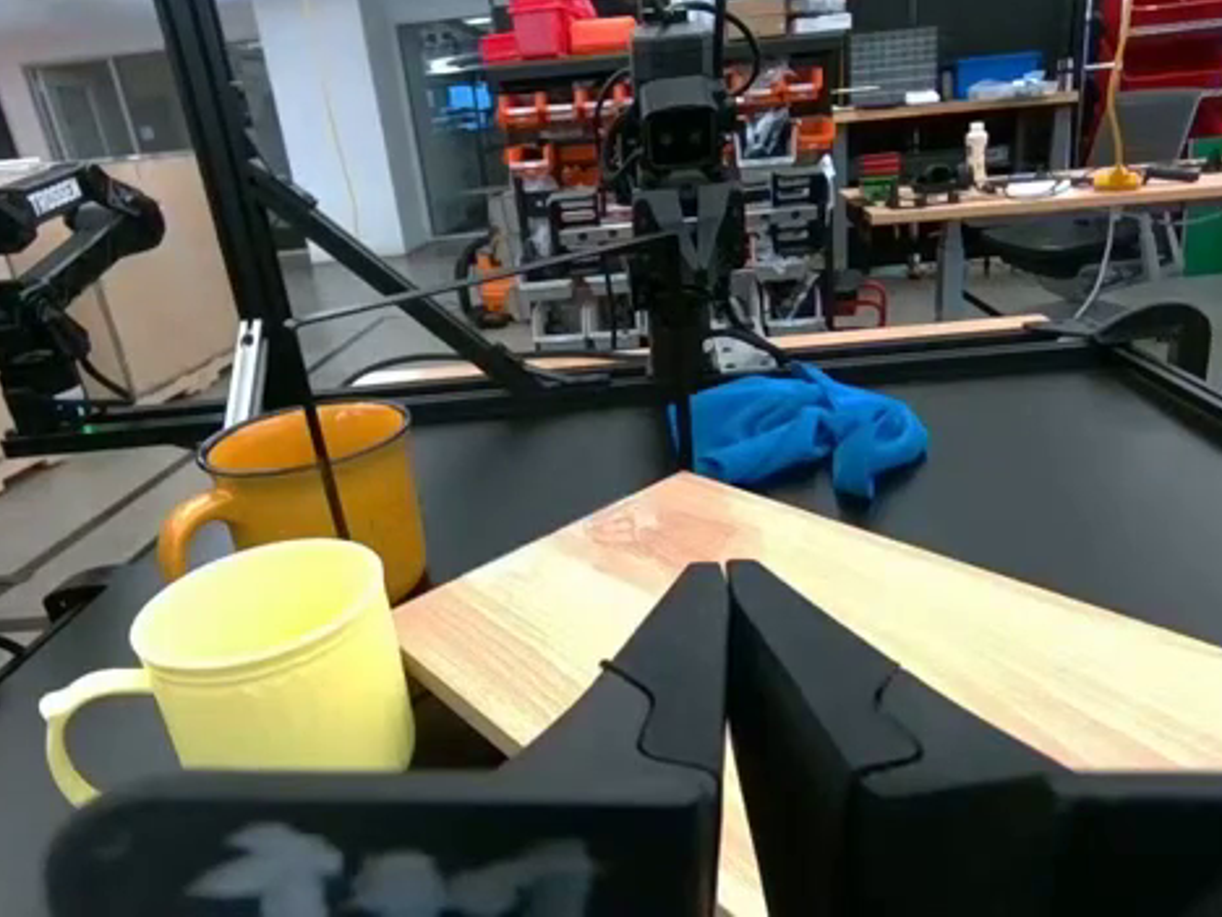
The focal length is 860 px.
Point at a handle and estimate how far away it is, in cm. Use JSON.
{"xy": [202, 510], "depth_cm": 40.6}
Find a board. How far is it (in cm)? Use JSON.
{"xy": [1108, 691], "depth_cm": 27.6}
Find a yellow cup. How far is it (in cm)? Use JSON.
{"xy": [317, 654], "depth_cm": 27.4}
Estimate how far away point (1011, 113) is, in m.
3.623
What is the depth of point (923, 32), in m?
3.561
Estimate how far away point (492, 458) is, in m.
0.641
